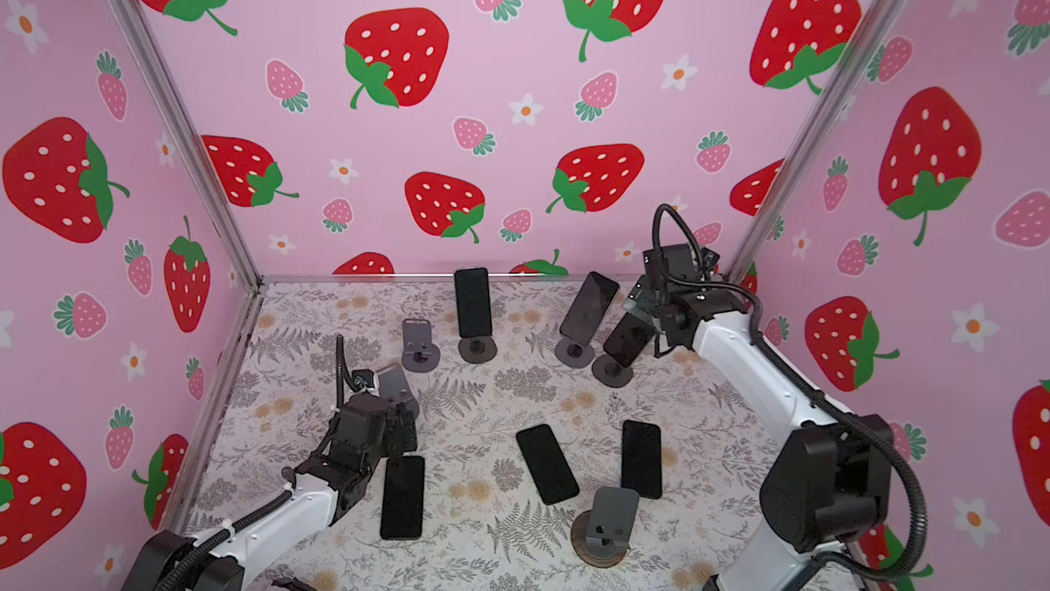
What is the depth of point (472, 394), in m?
1.028
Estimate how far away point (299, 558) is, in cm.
83.1
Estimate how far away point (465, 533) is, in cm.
85.8
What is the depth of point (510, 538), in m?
0.850
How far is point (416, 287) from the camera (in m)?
1.220
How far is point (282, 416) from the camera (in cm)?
100.0
